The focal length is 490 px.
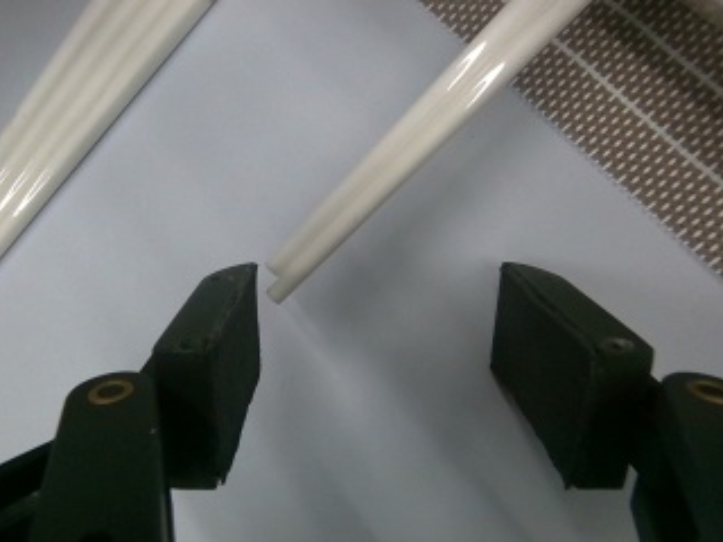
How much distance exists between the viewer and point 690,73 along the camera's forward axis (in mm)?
102

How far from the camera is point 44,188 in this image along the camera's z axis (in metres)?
0.14

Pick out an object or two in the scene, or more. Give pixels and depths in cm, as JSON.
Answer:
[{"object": "blue sheet", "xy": [197, 111], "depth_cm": 13.1}]

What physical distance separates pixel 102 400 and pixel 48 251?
10.2 cm

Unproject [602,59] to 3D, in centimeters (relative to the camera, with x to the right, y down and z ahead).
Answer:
(5.1, -4.5, 10.6)

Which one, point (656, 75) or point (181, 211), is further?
point (181, 211)

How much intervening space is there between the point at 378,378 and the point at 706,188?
7.8 cm

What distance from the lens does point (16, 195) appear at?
141 millimetres

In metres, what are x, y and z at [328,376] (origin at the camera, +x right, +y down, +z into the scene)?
(-0.008, 0.025, 0.118)

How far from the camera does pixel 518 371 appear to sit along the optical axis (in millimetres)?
85

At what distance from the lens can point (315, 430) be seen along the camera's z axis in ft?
0.39

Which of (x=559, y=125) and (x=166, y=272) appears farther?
(x=166, y=272)

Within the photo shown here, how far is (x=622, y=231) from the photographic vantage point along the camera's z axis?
4.09 inches

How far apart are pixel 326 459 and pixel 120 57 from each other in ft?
0.39

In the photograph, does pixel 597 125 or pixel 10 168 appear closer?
pixel 597 125

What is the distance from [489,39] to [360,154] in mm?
40

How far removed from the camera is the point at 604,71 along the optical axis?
0.347 feet

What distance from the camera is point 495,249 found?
110 millimetres
